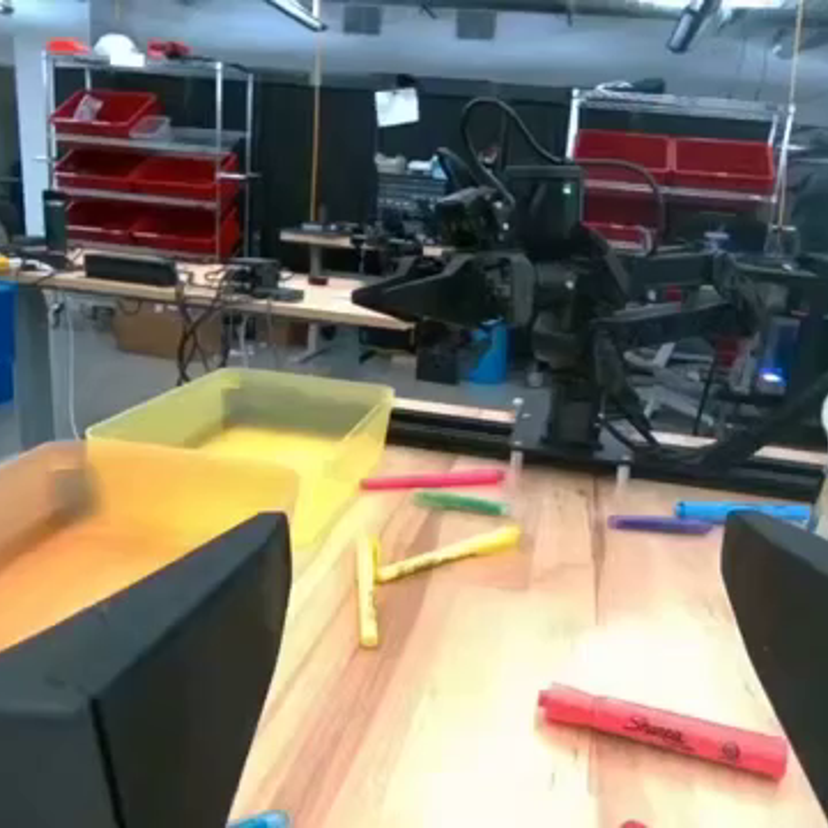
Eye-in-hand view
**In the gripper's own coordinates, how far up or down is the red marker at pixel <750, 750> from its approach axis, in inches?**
8.6 inches down

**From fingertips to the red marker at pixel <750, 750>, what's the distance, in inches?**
12.6 inches

